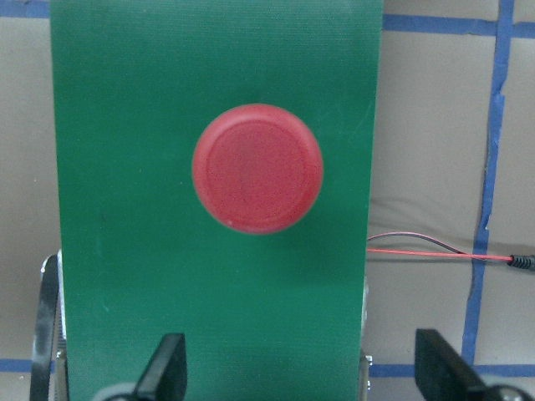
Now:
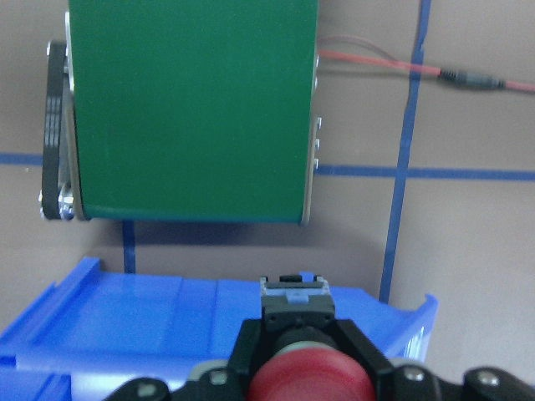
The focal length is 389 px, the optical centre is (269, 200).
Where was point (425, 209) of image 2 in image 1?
out of view
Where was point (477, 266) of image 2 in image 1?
out of view
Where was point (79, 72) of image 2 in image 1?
[73, 323]
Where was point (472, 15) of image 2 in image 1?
out of view
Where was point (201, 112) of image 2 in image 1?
[222, 363]
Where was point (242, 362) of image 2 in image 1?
on the gripper
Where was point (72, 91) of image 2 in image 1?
[65, 341]
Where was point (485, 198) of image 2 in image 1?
out of view
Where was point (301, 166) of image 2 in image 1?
out of view
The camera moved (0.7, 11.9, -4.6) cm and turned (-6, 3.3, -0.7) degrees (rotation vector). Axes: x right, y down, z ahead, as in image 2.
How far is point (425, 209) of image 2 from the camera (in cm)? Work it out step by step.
In image 1: out of view, so can't triangulate
Estimated depth ≈ 35.7 cm
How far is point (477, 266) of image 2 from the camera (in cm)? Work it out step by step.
In image 1: out of view, so can't triangulate
Estimated depth ≈ 37.6 cm
